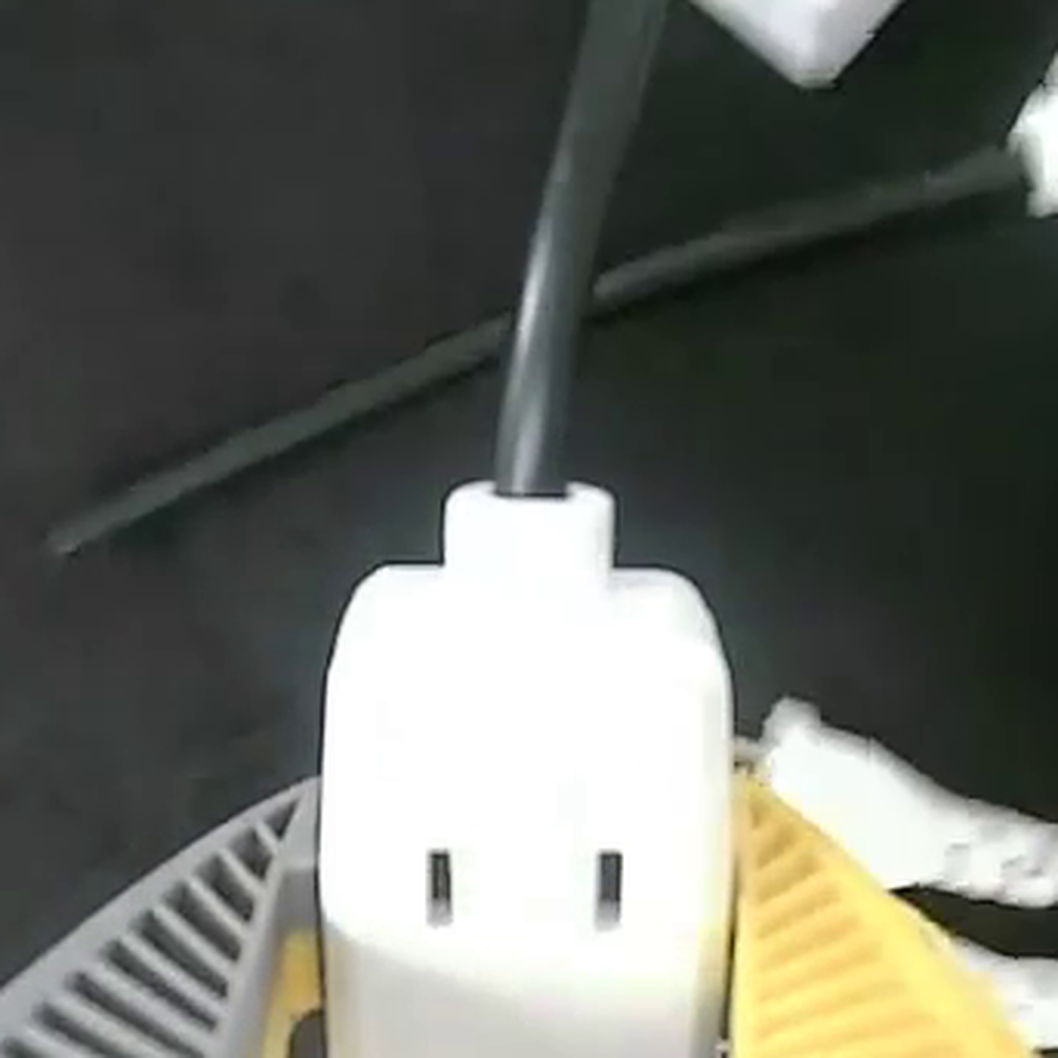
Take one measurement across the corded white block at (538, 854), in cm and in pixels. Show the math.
Real size ~ 3.2 cm
Edges: (322, 854), (729, 854)
Size in pixels = 729 - 322 = 407 px
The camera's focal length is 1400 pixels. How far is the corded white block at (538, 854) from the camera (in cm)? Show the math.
Depth = focal length * real size / size in pixels = 1400 * 3.2 / 407 = 11.0 cm
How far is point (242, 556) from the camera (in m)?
0.190
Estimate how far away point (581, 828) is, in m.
0.110
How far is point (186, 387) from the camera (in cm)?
19.0
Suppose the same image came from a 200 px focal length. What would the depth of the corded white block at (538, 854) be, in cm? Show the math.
Depth = focal length * real size / size in pixels = 200 * 3.2 / 407 = 1.6 cm
